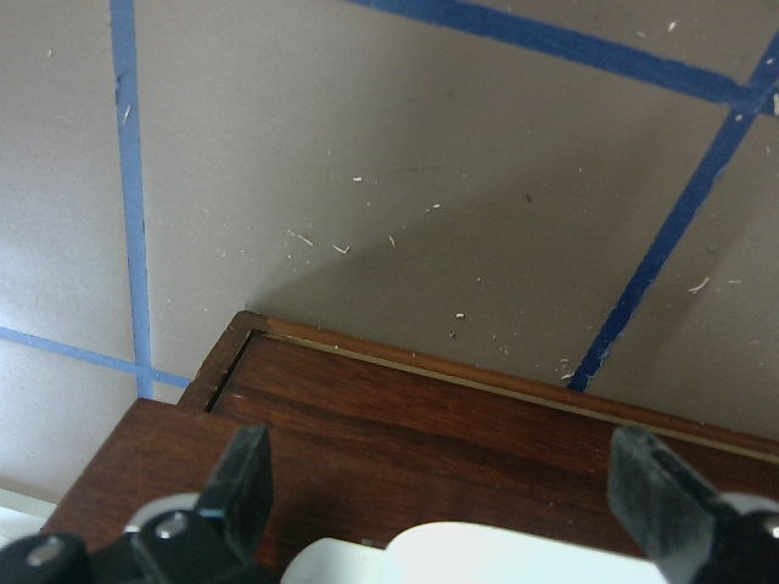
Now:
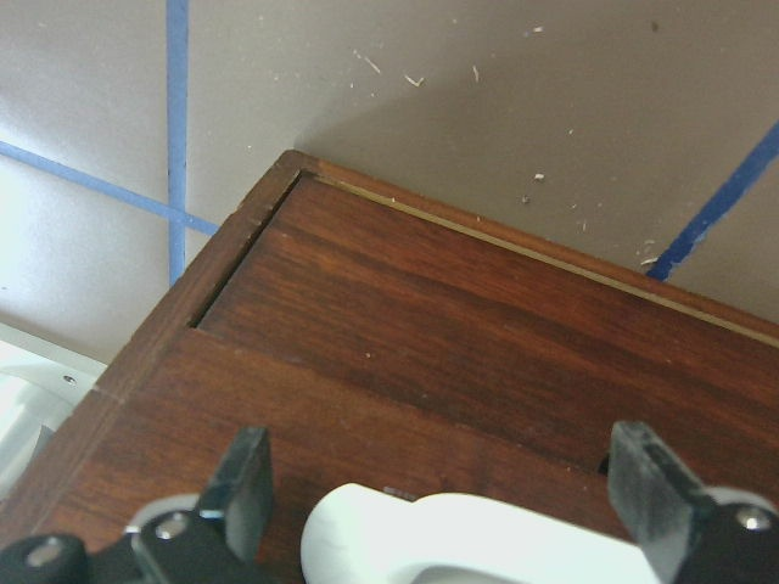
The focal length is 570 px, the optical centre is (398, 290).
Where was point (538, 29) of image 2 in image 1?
[437, 206]
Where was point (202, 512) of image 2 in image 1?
on the gripper
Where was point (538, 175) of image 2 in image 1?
[459, 314]
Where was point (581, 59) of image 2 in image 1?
[475, 225]
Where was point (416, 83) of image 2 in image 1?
[344, 251]
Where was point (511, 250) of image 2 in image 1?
[445, 380]
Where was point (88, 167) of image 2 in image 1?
[59, 336]
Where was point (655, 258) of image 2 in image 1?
[572, 373]
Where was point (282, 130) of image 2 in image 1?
[233, 295]
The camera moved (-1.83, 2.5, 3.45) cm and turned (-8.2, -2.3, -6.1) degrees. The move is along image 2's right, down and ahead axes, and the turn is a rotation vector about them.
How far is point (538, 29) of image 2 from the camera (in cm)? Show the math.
Match in image 1: (437, 206)
Lens distortion: small
With the camera's turn undone = (437, 206) rotated by (8.2, 2.3, 6.1) degrees = (475, 126)
Parallax in y = 126 - 29 = 97 px
Pixels from centre = 126 - 290 = -164 px
Depth = (focal length * move down - pixels from centre * move ahead) / parallax = (570 * 2.5 - (-164) * 3.45) / 97 = (1425 - (-565.8)) / 97 = 1990.8 / 97 = 20.5 cm
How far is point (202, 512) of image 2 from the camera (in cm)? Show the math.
Match in image 1: it moves with the camera, so can't triangulate
Estimated depth: about 10.8 cm
